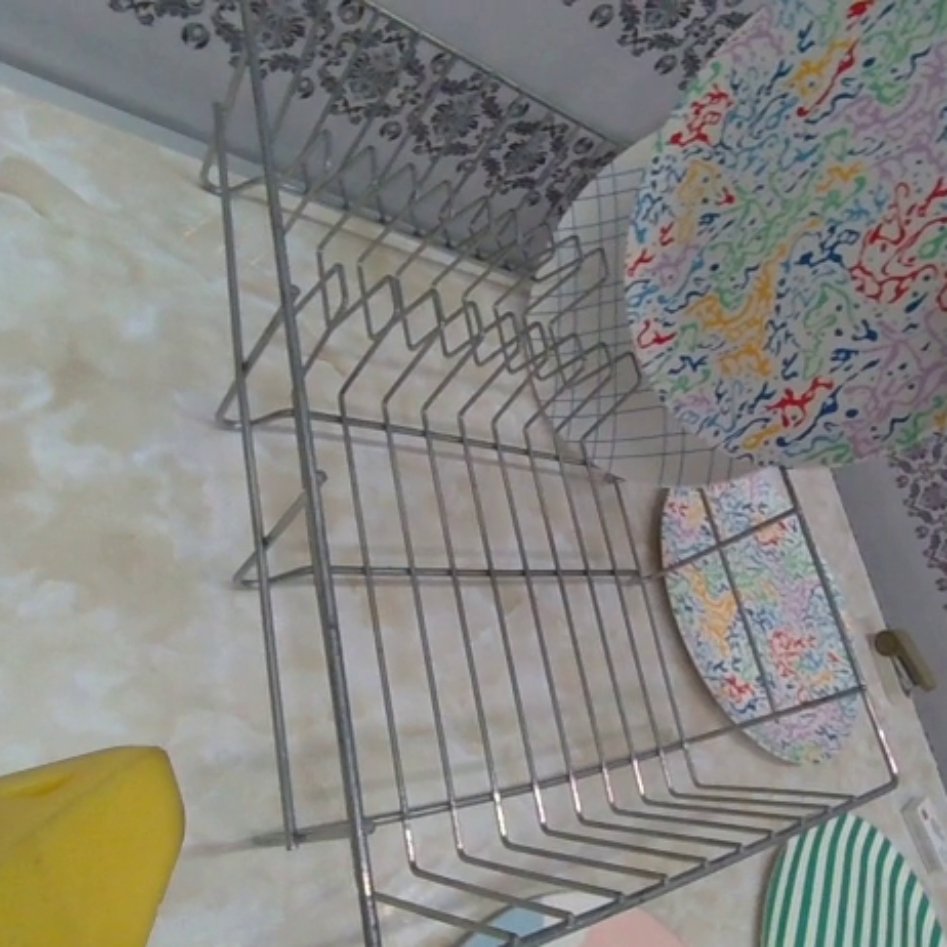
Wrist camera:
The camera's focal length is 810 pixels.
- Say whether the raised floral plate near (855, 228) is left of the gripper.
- No
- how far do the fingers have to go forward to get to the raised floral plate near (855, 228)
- It's 12.6 in.
